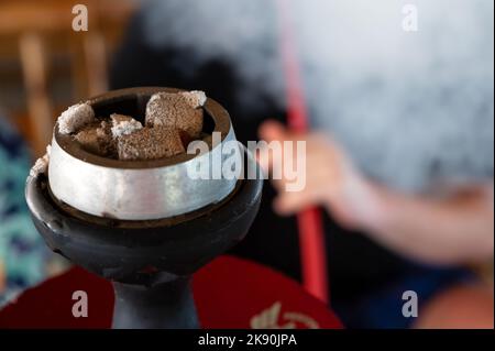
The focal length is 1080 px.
[INFO] true width of the hookah bowl at pixel [142, 215]: 3.4 in.
[INFO] distance from camera to the burning charcoal piece at pixel [150, 143]: 14.9 in.
